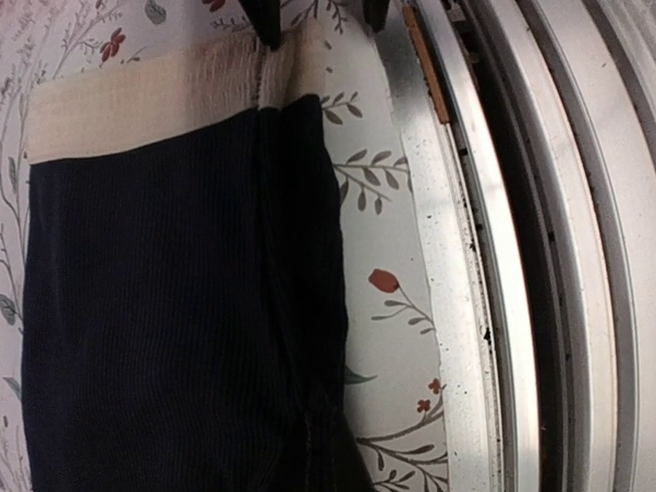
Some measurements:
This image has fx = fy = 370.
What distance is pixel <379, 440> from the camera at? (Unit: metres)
It's 0.100 metres away.

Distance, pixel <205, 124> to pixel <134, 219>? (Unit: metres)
Looks like 0.042 metres.

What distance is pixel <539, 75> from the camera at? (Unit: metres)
Its depth is about 0.098 metres.

